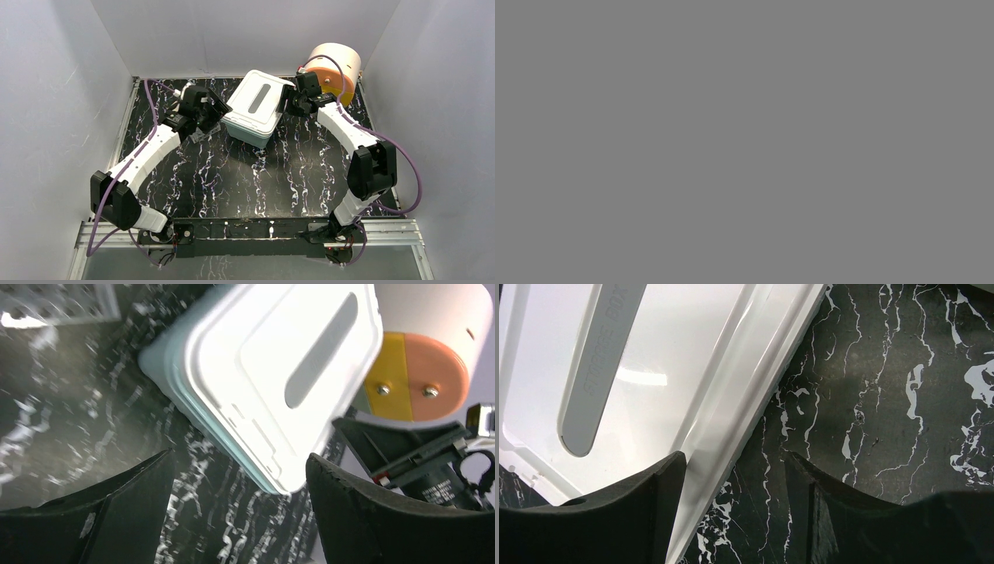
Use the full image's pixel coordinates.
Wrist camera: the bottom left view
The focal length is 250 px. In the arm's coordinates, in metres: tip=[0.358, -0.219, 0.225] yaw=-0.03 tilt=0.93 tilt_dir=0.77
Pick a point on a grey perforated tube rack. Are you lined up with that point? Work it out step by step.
Grey perforated tube rack: pixel (58, 305)
Where the gripper would land if lowered vertically: (119, 407)
Gap right in the image ≈ -0.045 m
Gap up in the image ≈ 0.106 m
Image right, in the arm's axes = (cos(yaw), sin(yaw)) = (cos(-0.03), sin(-0.03)) = (1.000, -0.030)
Image up, in the arm's axes = (-sin(yaw), cos(yaw)) = (0.030, 1.000)
Move = gap right × image right + gap up × image up = -0.045 × (1.000, -0.030) + 0.106 × (0.030, 1.000) = (-0.042, 0.107) m
New position = tip + move = (0.358, -0.219) + (-0.042, 0.107) = (0.316, -0.112) m
Distance to move = √((-0.042)² + 0.107²) = 0.115 m
Lined up (within 0.02 m)? 0.115 ≥ 0.02, so no
